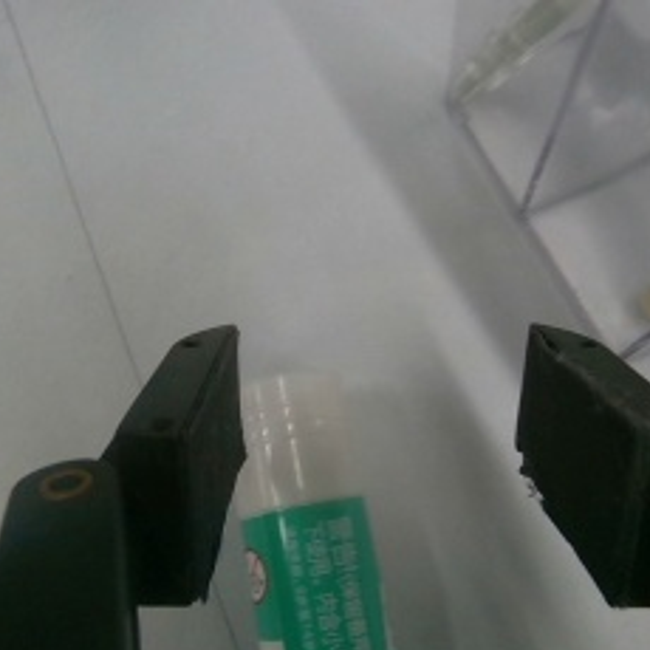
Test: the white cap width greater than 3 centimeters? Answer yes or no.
No
